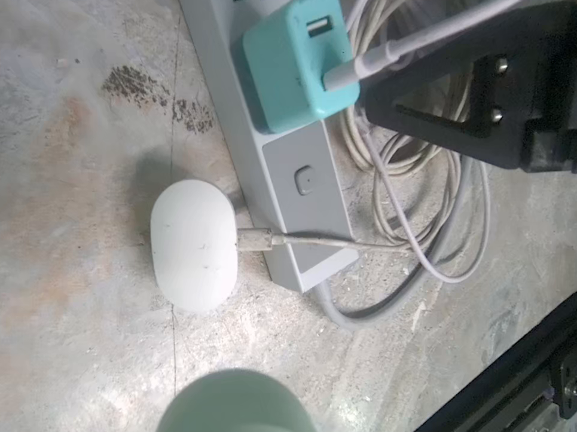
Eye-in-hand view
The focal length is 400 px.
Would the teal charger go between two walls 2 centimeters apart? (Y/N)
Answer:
N
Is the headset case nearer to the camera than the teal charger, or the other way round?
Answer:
The teal charger
